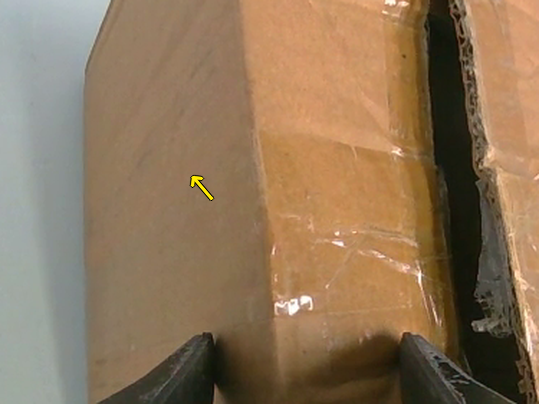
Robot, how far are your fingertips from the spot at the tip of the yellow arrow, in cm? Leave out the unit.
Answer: 5.7
